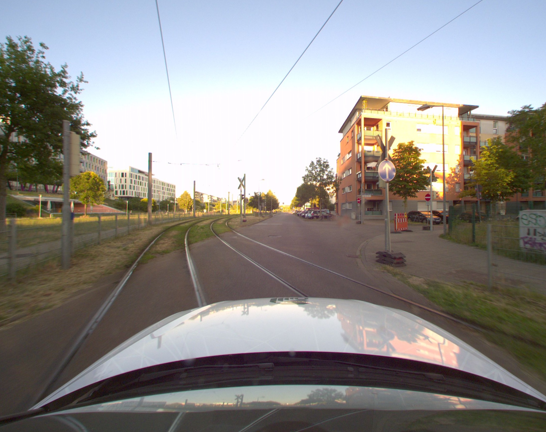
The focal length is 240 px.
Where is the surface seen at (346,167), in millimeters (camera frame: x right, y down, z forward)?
(12999, -8444, 40340)

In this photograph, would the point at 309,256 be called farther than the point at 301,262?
Yes

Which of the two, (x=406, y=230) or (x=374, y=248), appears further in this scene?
(x=406, y=230)

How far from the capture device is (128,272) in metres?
6.11

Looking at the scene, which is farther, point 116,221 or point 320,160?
point 320,160

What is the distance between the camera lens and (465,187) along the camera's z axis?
35.6 meters

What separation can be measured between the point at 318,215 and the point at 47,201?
71948 millimetres

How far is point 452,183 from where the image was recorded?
33.2 metres

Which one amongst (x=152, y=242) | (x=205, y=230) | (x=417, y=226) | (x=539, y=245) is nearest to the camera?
(x=539, y=245)

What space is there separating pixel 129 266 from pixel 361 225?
69.1 feet

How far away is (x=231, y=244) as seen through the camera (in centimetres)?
1046

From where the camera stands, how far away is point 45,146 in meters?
13.3

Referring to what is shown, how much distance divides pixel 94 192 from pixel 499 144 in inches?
2446

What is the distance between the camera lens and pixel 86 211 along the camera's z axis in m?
79.2

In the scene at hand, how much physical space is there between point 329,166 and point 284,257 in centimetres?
2792

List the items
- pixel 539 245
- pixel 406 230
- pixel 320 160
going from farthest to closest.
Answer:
pixel 320 160
pixel 406 230
pixel 539 245

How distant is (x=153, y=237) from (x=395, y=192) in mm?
26823

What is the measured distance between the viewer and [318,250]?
903 centimetres

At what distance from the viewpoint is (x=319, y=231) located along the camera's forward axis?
1616 centimetres

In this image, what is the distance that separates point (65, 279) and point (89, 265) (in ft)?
5.04

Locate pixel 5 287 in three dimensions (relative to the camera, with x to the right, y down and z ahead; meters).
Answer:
(-4.78, 1.26, 4.57)

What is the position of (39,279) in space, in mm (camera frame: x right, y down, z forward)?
(-4874, 1304, 5289)

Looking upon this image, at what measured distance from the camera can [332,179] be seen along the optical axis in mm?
31812
